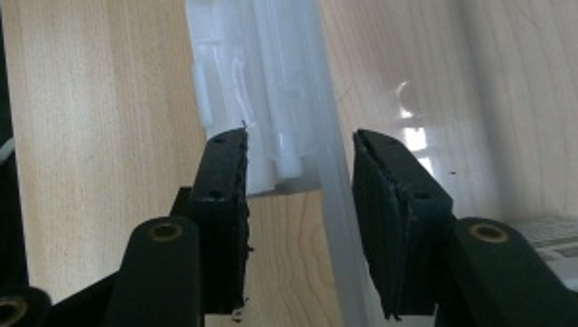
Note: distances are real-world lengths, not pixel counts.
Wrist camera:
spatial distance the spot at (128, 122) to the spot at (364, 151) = 125 mm.
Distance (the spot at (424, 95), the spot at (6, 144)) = 242 mm.
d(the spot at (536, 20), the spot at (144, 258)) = 178 mm.
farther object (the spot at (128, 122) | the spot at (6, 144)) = The spot at (6, 144).
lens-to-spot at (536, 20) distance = 171 mm.
